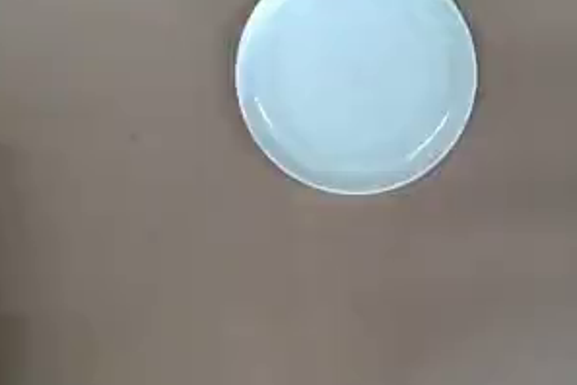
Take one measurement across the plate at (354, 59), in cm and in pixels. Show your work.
True span: about 18.5 cm
Edges: (236, 73), (476, 73)
Span in pixels = 476 - 236 = 240 px
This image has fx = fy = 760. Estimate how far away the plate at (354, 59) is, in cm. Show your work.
Depth = focal length * true span / span in pixels = 760 * 18.5 / 240 = 58.6 cm
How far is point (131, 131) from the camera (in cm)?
60.8
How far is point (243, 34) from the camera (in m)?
0.57
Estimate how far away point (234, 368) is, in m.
0.67
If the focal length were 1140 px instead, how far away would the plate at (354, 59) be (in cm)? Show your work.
Depth = focal length * true span / span in pixels = 1140 * 18.5 / 240 = 87.9 cm
